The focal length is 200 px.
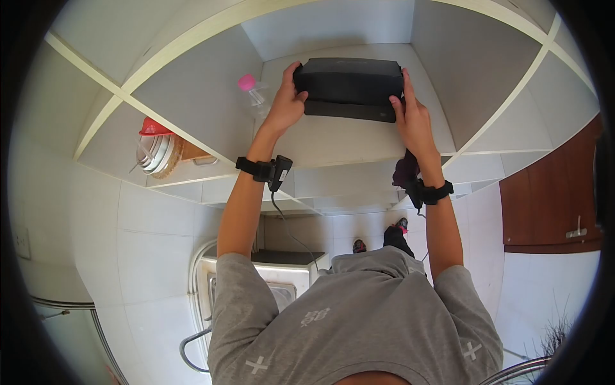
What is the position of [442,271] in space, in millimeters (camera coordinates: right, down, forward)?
(266, 177, 298)

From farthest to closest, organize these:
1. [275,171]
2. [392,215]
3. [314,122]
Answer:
[392,215]
[314,122]
[275,171]

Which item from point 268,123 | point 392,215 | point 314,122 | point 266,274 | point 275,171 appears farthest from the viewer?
point 392,215

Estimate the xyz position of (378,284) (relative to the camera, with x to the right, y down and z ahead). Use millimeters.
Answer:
(142, 211, 348)

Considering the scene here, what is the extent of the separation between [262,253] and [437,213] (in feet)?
4.890

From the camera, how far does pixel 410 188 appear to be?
37.4cm

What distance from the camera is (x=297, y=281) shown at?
0.713 metres

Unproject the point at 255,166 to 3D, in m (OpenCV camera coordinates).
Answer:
(-0.091, -0.026, 0.327)

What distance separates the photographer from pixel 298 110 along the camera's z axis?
0.326 m

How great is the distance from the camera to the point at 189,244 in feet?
2.619

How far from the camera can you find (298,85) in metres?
0.354

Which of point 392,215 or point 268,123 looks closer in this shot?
point 268,123

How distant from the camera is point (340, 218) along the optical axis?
4.757 feet

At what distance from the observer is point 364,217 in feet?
4.626

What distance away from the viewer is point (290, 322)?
0.824 feet

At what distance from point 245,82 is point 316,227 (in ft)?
4.291

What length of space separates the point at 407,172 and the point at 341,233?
3.726 ft

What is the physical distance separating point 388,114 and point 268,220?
1392 mm

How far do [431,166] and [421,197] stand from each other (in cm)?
7.6

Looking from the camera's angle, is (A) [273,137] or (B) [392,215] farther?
(B) [392,215]

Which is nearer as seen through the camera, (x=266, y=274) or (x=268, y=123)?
(x=268, y=123)

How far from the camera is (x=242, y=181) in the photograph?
0.327 metres

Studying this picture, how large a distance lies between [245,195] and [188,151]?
0.303 metres
